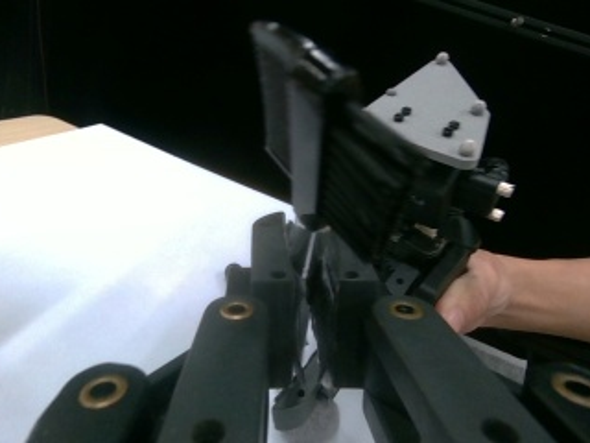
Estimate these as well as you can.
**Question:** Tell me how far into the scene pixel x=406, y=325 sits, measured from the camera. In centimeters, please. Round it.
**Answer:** about 7 centimeters

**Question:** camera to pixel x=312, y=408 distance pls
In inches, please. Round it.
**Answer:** about 6 inches

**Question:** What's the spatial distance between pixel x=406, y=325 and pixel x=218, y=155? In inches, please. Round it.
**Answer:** about 42 inches

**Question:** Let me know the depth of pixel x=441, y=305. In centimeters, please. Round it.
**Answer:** about 19 centimeters

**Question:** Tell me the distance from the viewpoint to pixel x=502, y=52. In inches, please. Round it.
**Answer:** about 36 inches

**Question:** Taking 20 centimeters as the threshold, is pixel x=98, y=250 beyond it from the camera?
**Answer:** yep

